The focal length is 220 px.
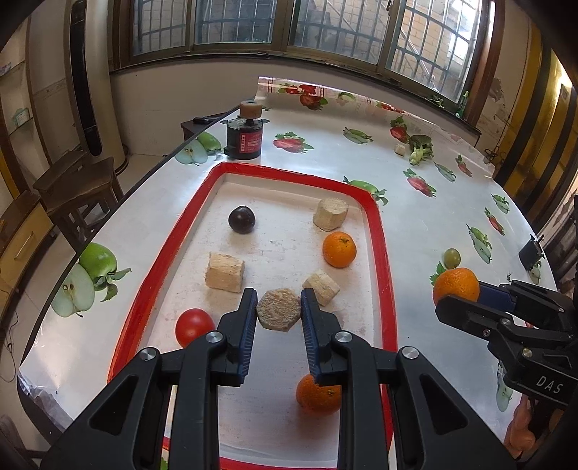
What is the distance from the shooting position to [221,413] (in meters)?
0.123

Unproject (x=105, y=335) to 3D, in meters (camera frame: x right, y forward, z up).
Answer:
(-0.155, 0.140, -0.088)

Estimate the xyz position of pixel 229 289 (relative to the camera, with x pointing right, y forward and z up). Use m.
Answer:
(-0.041, 0.185, -0.044)

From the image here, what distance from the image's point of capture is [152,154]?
1.680 metres

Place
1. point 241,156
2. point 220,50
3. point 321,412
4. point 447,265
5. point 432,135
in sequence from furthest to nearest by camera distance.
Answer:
point 220,50 > point 432,135 > point 241,156 > point 447,265 > point 321,412

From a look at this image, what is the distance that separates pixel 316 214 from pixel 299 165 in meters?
0.133

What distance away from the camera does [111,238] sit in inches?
7.62

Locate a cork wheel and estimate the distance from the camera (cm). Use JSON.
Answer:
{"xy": [250, 110], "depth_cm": 28.7}

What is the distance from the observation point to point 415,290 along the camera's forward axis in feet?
0.705

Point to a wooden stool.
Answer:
(78, 181)

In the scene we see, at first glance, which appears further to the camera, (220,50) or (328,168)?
(220,50)

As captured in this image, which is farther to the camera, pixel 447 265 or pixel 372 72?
pixel 372 72

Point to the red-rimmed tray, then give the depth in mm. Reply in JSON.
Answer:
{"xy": [378, 231], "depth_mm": 235}

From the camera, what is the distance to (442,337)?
0.580 ft

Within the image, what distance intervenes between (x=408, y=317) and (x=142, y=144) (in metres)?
2.155

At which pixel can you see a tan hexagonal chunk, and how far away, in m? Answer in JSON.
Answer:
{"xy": [278, 310], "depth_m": 0.111}

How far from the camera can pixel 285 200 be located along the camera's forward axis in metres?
0.280

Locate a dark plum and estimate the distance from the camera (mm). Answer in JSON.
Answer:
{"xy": [241, 219], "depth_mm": 224}

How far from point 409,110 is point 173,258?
145.7 cm

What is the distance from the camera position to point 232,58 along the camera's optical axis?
1.027 metres

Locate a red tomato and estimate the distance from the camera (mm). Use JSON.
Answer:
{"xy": [193, 326], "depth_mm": 142}

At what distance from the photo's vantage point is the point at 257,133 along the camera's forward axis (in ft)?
1.036

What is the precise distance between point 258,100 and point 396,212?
466 mm
